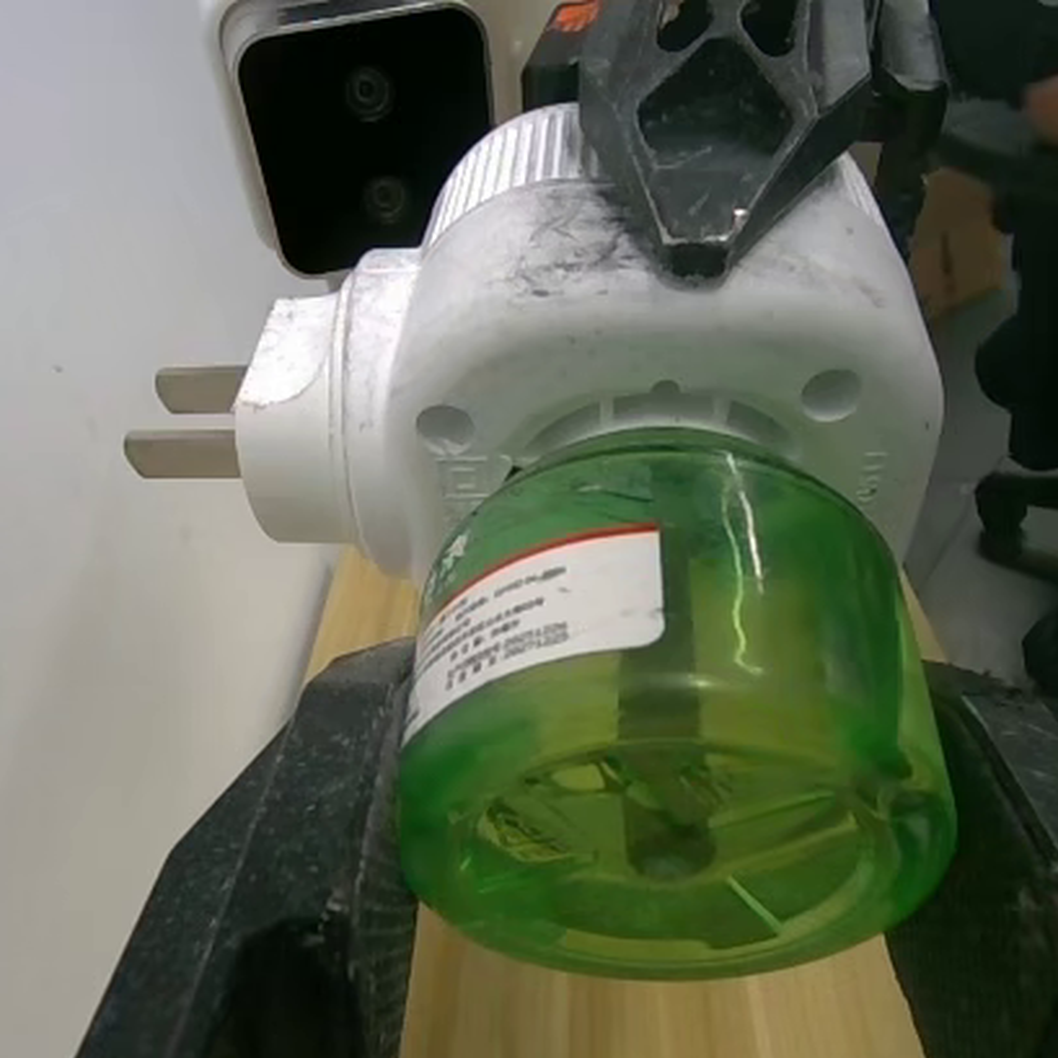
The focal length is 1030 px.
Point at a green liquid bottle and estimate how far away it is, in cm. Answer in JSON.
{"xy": [673, 774], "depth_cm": 6.7}
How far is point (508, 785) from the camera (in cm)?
6.9
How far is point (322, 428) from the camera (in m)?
0.099
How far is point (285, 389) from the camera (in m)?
0.100
